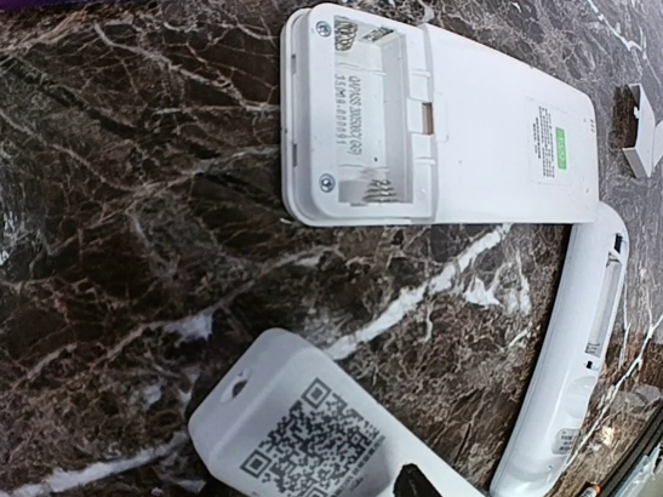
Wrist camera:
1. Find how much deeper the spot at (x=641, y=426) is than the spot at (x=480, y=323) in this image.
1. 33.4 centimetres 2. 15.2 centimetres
2
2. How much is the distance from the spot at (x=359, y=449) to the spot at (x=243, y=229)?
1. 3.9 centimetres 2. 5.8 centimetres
2
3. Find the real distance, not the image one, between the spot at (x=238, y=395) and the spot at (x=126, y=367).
2.7 centimetres.
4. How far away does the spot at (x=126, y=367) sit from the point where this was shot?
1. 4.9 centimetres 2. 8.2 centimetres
2
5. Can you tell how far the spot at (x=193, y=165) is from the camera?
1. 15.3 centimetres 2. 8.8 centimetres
2
